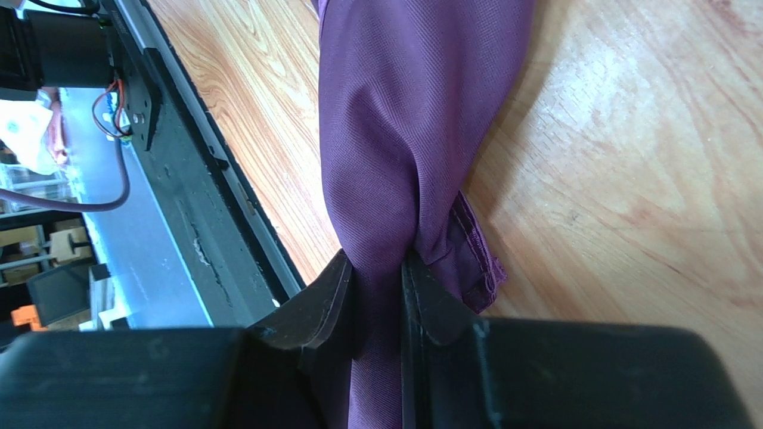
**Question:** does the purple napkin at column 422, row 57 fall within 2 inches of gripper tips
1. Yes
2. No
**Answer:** 2

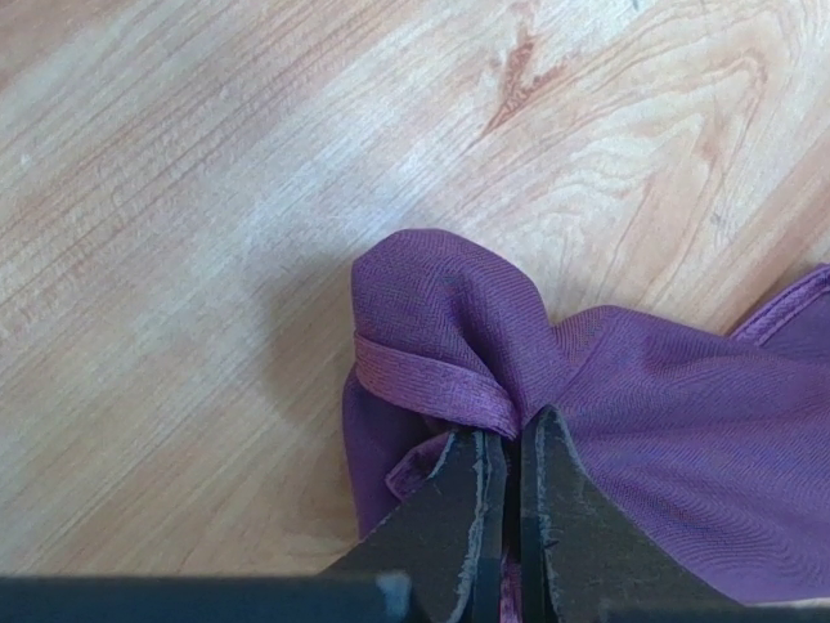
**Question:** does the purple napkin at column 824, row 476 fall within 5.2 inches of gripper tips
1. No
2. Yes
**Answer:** 2

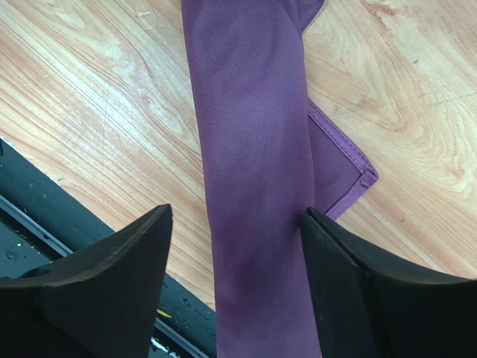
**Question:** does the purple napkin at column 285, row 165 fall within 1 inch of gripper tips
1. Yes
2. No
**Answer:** 2

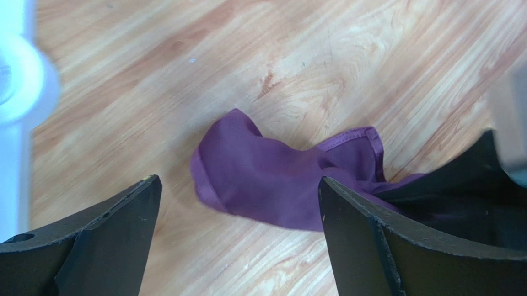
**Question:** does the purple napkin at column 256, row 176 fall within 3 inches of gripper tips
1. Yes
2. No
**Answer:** 1

